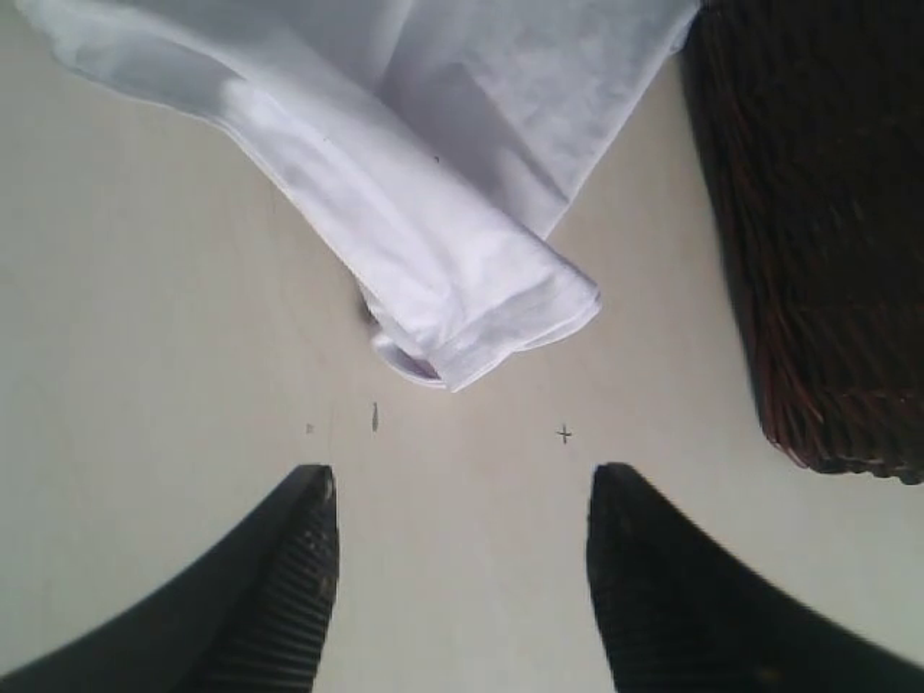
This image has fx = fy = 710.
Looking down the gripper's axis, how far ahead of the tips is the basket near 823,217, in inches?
Roughly 9.6 inches
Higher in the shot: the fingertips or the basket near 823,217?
The basket near 823,217
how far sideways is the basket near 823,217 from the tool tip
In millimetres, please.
Right by 181 millimetres
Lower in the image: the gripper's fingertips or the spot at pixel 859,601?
The spot at pixel 859,601
